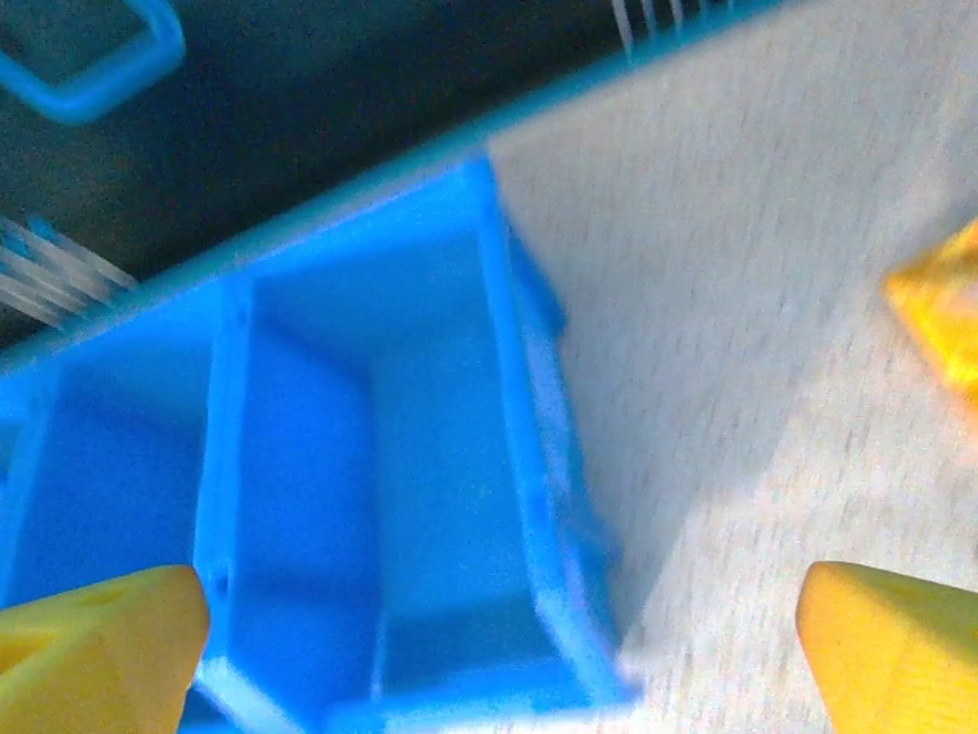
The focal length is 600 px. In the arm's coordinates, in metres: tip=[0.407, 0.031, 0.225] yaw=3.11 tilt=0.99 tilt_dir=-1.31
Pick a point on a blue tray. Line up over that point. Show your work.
Blue tray: at (333, 427)
Going straight down, the gripper lands at: (688, 647)
Offset right in the image ≈ -0.174 m
Offset up in the image ≈ 0.116 m
Image right, in the arm's axes = (cos(yaw), sin(yaw)) = (cos(3.11), sin(3.11)) = (-1.000, 0.032)
Image up, in the arm's axes = (-sin(yaw), cos(yaw)) = (-0.032, -1.000)
Move = offset right * image right + offset up * image up = -0.174 * (-1.000, 0.032) + 0.116 * (-0.032, -1.000) = (0.170, -0.122) m
Target = tip + move = (0.407, 0.031) + (0.170, -0.122) = (0.577, -0.091) m
Distance to move = sqrt(0.170^2 + (-0.122)^2) = 0.209 m
Lined up before moving (within 0.02 m)? 0.209 >= 0.02, so no
